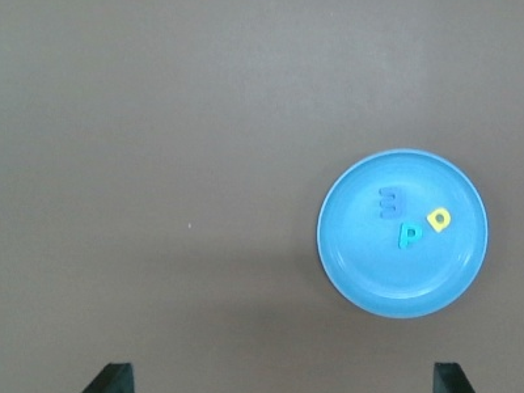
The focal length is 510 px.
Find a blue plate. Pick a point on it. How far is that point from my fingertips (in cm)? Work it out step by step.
Where the fingertips would meet: pixel (285, 374), depth: about 16.4 cm
Blue plate: pixel (401, 235), depth: about 60.3 cm
Forward = object depth - fingertip depth = 60.3 - 16.4 = 43.9 cm
Right of the fingertips: about 11.0 cm
Down from the fingertips: about 0.0 cm
Straight-line distance = sqrt(forward^2 + right^2 + down^2) = sqrt(43.9^2 + 11.0^2 + 0.0^2) = 45.3 cm
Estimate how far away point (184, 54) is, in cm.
59.6
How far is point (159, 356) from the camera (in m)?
0.62
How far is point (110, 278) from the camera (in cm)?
61.7
